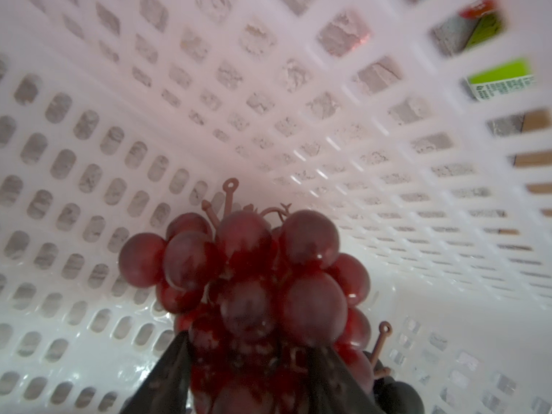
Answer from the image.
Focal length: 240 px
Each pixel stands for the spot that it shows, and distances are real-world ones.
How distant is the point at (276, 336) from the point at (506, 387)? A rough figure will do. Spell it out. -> Thirteen centimetres
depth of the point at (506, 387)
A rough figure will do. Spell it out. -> Fourteen centimetres
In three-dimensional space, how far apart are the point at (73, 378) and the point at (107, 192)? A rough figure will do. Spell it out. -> Seven centimetres
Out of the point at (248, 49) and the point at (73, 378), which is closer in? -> The point at (248, 49)
